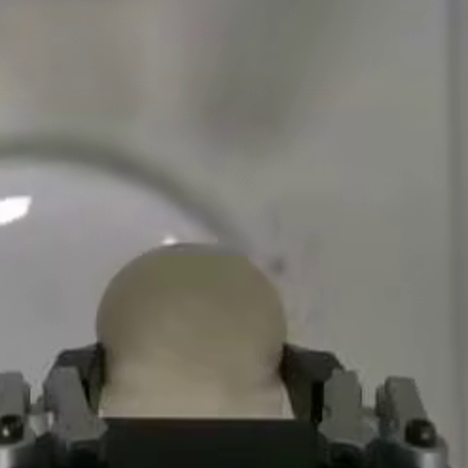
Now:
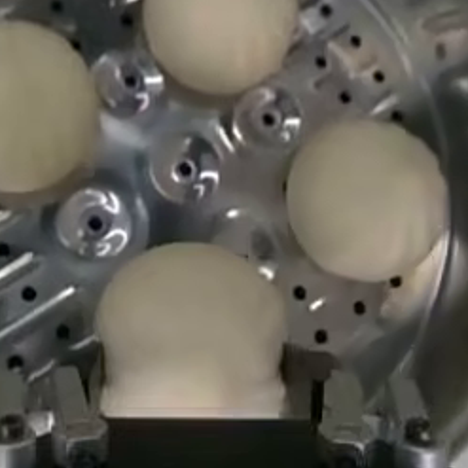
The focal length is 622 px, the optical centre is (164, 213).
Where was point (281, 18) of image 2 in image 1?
out of view
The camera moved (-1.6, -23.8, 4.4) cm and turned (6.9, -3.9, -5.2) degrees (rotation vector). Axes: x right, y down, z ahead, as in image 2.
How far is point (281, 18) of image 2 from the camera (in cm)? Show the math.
In image 1: out of view, so can't triangulate
Depth ~ 28.3 cm
